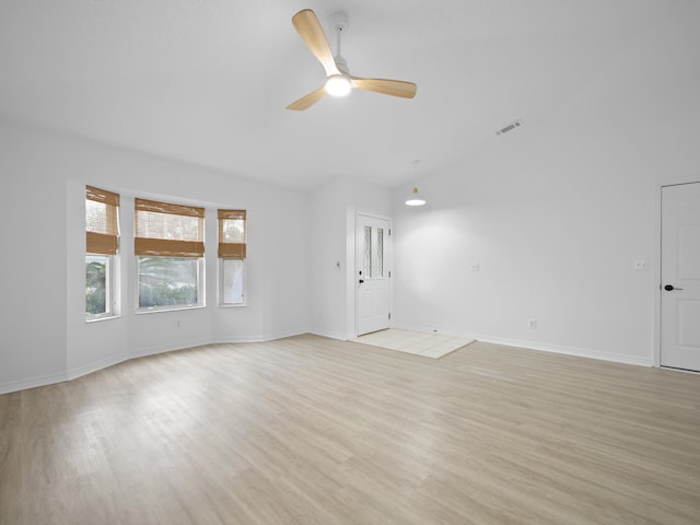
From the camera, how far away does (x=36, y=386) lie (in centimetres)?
325

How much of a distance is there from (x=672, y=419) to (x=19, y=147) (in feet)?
22.0

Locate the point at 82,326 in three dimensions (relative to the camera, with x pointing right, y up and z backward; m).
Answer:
(-3.20, -0.76, -3.64)

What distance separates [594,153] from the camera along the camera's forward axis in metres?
4.25

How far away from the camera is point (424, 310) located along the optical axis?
5.91 metres

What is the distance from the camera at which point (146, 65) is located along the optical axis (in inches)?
105

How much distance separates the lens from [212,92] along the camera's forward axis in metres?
3.12

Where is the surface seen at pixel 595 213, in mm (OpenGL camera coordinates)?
(3422, 678, -4246)

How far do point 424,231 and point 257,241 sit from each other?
10.3ft

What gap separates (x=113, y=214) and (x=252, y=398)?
10.5 ft

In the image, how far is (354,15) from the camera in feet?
8.29

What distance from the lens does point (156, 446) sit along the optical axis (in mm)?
2184

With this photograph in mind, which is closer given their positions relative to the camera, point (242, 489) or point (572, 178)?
point (242, 489)

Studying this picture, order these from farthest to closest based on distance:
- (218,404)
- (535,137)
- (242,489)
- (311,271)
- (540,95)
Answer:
(311,271) > (535,137) > (540,95) > (218,404) > (242,489)

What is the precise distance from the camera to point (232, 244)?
17.1 ft

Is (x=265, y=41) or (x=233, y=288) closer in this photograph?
(x=265, y=41)

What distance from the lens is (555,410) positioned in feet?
8.87

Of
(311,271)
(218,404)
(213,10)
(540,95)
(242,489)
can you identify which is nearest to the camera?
(242,489)

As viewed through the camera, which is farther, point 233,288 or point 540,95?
point 233,288

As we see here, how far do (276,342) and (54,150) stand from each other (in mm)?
3745

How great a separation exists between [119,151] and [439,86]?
13.2 ft

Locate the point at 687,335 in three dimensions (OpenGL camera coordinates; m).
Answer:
(4.09, -0.88, -3.69)

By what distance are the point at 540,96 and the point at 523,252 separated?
219 centimetres
